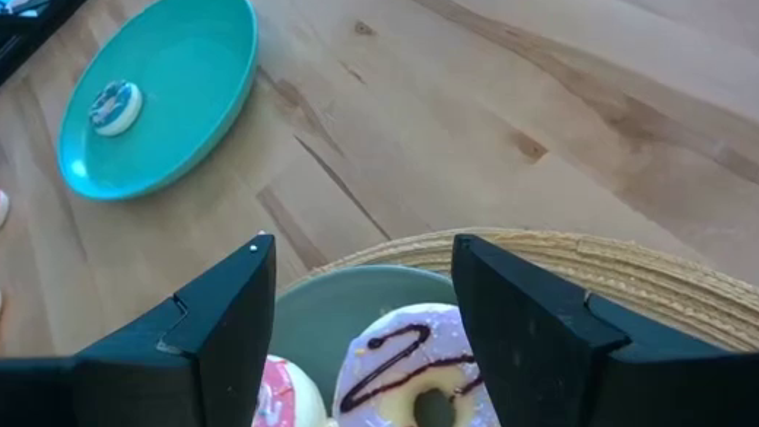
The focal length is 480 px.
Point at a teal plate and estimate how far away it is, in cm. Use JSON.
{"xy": [180, 51], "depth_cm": 40.7}
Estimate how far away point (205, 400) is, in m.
0.061
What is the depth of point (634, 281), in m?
0.189
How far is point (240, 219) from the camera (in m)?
0.300
